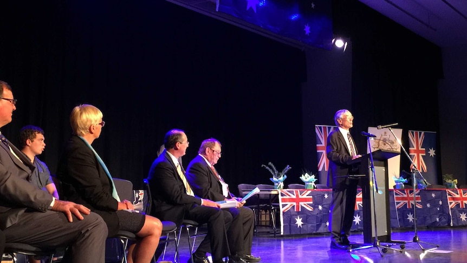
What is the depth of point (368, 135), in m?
4.543
